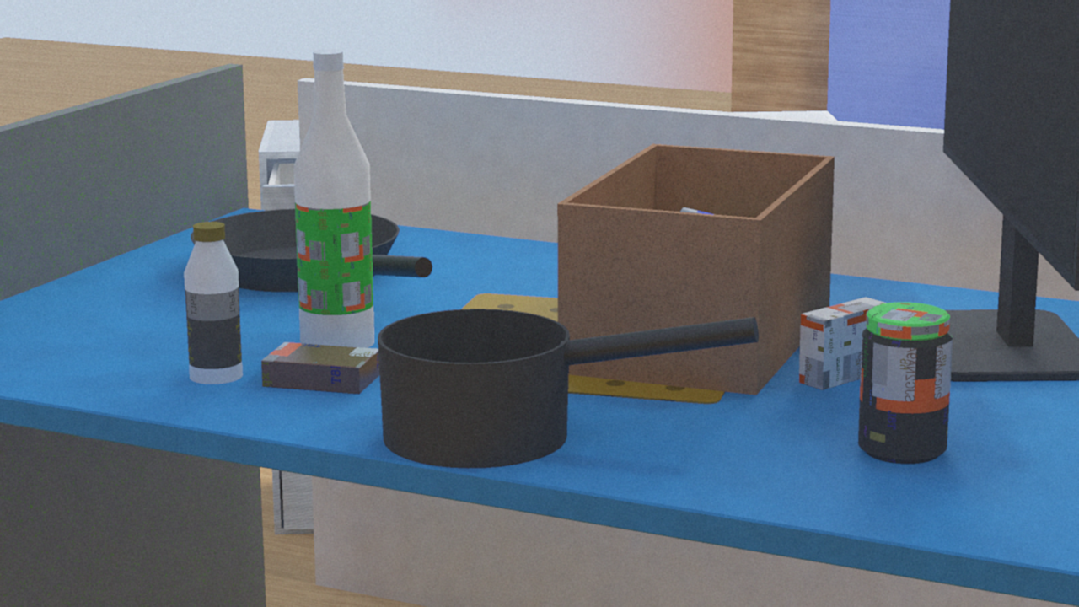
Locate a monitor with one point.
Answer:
(1020, 174)

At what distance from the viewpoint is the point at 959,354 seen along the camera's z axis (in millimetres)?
2116

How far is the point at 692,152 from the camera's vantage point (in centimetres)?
229.3

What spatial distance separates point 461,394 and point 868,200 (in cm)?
92.6

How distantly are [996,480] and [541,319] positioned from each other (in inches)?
16.97

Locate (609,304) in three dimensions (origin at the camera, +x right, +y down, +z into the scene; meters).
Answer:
(0.067, 0.001, 2.051)

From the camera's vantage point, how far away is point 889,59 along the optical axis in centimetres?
358.2

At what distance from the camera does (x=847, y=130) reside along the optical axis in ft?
8.48

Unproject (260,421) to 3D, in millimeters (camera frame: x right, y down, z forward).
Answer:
(-256, 108, 1964)

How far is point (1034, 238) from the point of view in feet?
6.52

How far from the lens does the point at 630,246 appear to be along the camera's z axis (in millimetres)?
2028

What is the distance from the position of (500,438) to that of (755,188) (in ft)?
1.86

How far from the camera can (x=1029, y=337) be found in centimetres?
213.7

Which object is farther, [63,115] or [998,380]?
[63,115]

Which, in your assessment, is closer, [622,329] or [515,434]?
[515,434]

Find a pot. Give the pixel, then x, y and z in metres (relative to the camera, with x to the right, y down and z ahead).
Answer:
(503,393), at (-0.031, 0.077, 1.824)

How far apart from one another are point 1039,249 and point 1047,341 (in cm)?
21.4

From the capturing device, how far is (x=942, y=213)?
2.56 m

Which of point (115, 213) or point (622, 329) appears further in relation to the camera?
point (115, 213)
